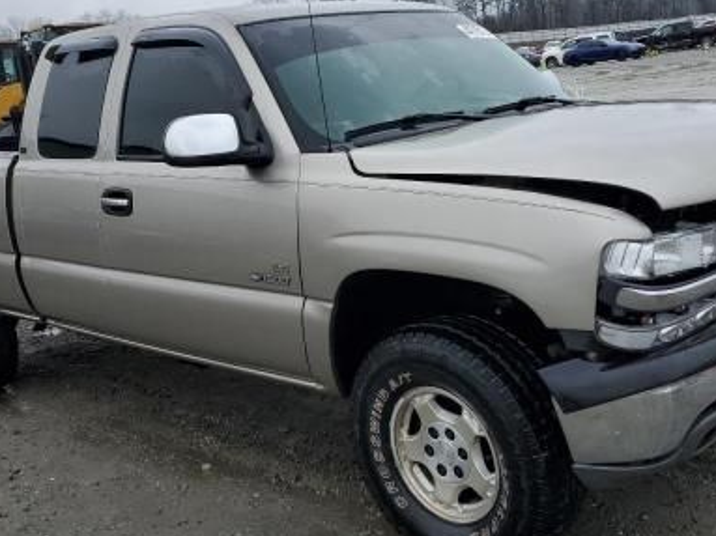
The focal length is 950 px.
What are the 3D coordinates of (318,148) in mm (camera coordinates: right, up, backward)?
(-142, 437, -3452)

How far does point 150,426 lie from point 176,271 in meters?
1.34

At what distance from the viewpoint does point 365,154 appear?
3.29 m

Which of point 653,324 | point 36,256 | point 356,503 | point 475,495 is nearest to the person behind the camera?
point 653,324

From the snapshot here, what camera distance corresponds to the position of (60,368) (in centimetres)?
616

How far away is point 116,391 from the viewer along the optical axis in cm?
559

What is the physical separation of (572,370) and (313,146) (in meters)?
1.31

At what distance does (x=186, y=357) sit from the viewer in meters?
4.22

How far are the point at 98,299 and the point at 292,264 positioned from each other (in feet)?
4.51

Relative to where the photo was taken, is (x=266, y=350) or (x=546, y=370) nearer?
(x=546, y=370)

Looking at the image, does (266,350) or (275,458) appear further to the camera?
(275,458)

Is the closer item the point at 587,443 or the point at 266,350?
the point at 587,443

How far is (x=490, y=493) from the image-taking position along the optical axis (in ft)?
10.4

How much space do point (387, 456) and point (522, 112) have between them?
1.51 metres

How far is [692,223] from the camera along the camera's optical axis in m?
2.76

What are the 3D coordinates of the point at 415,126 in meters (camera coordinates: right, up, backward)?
(0.22, 0.55, -3.62)

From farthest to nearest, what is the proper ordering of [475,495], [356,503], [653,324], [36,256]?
1. [36,256]
2. [356,503]
3. [475,495]
4. [653,324]

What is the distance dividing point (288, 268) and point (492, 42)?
1719 millimetres

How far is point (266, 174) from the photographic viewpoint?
353 cm

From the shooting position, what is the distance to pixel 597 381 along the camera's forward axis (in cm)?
269

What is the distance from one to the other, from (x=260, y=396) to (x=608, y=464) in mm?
2723

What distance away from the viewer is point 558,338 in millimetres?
2906

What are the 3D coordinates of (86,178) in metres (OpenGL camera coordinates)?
(-1.23, 0.41, -4.36)
